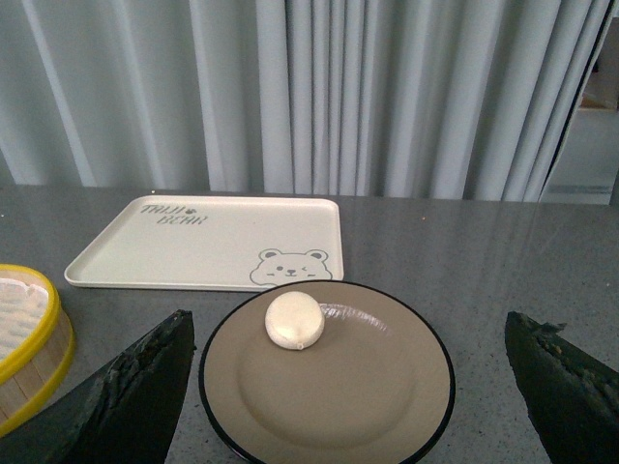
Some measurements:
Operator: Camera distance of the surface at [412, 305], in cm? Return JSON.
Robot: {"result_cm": 47.2}
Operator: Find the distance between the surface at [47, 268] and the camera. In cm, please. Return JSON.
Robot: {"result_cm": 54.4}
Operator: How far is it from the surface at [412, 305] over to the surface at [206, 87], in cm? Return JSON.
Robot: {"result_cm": 48.7}
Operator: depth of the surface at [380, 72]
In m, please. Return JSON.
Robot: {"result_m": 0.644}
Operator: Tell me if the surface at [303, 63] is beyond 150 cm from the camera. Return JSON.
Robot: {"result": false}
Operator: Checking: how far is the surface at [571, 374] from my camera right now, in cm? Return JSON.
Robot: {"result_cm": 7.7}
